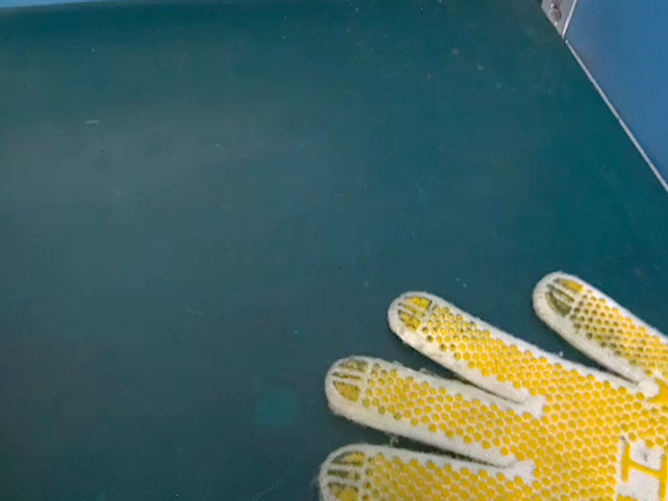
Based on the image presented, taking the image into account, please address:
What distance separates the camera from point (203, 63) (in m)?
0.422

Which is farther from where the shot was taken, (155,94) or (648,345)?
(155,94)

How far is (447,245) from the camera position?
32.2 centimetres

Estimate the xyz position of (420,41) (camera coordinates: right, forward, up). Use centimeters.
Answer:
(6.8, 45.4, 14.7)

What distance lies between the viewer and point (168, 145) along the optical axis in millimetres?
364

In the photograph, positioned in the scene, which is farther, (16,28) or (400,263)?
(16,28)

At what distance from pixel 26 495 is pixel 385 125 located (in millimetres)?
289

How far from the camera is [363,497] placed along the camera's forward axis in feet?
0.704

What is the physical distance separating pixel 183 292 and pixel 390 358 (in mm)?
111

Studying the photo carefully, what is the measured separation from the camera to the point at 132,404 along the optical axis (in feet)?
0.809

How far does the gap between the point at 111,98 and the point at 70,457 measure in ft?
0.789

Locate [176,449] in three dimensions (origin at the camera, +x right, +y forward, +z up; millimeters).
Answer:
(-67, 233, -80)

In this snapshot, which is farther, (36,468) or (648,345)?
(648,345)

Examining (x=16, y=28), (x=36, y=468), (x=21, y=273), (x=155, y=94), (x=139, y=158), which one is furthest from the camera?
(x=16, y=28)

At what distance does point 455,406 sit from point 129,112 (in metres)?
0.277

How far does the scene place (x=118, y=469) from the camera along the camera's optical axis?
22.6 cm

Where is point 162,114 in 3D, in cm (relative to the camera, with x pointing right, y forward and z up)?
(-11.1, 38.3, 8.0)

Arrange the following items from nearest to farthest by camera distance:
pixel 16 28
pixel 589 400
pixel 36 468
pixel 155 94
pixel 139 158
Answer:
pixel 36 468 → pixel 589 400 → pixel 139 158 → pixel 155 94 → pixel 16 28

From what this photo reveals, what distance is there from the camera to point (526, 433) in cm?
23.5

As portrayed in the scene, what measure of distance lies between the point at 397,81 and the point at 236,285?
0.207 metres

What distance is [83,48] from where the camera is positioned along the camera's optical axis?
16.77 inches

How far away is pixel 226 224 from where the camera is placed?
324 millimetres

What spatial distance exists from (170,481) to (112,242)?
137 mm
